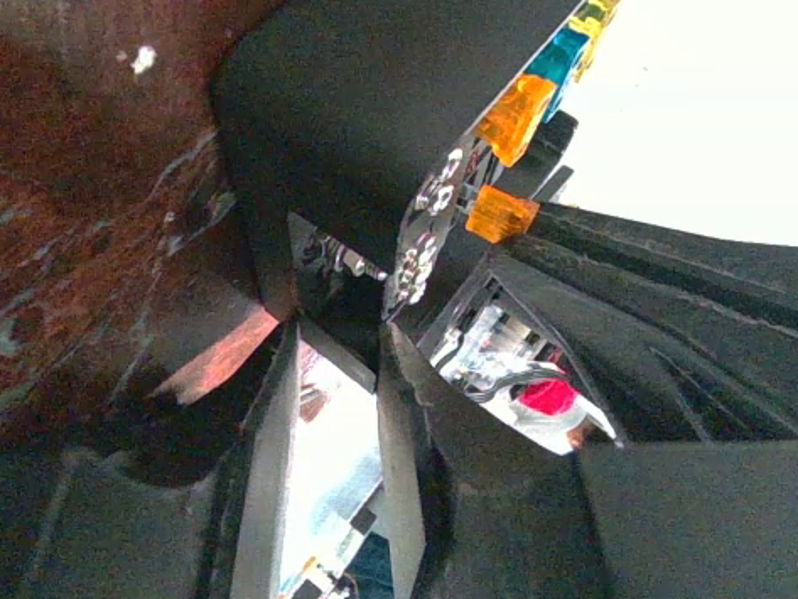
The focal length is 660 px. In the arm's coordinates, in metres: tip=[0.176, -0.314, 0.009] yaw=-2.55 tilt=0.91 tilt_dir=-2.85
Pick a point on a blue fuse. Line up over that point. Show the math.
Blue fuse: at (557, 61)
Going straight down, the gripper lands at: (312, 328)
Gap right in the picture ≈ 0.049 m
Gap up in the picture ≈ 0.056 m
Picture right, in the arm's axes = (cos(yaw), sin(yaw)) = (cos(-2.55), sin(-2.55)) = (-0.830, -0.558)
Picture up, in the arm's axes = (-sin(yaw), cos(yaw)) = (0.558, -0.830)
Move = gap right * picture right + gap up * picture up = 0.049 * (-0.830, -0.558) + 0.056 * (0.558, -0.830) = (-0.009, -0.074) m
Goal = tip + move = (0.176, -0.314) + (-0.009, -0.074) = (0.167, -0.388) m
Distance to move = sqrt((-0.009)^2 + (-0.074)^2) = 0.075 m
Lined up already (within 0.02 m)? 0.075 >= 0.02, so no
